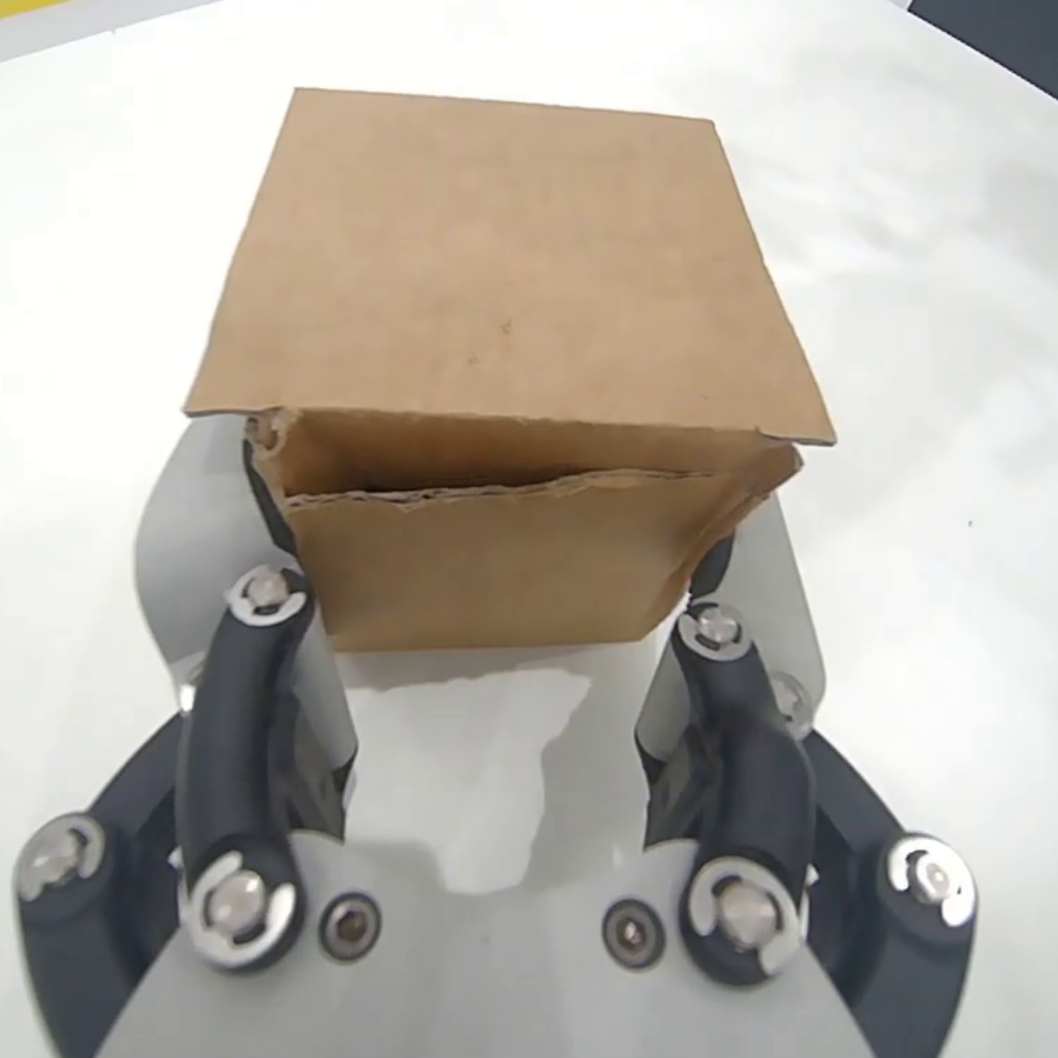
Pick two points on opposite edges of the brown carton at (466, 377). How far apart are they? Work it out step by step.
True size ~ 8.7 cm
Opposite edges: (201, 362), (821, 399)
Apparent size = sqrt((821 - 201)**2 + (399 - 362)**2) = 621 px
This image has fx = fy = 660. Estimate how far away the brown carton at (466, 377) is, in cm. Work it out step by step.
Depth = focal length * true size / apparent size = 660 * 8.7 / 621 = 9.2 cm
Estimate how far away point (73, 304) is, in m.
0.192
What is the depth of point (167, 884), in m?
0.075
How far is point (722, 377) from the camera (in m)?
0.094
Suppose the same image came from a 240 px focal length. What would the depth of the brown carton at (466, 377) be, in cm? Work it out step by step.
Depth = focal length * true size / apparent size = 240 * 8.7 / 621 = 3.4 cm
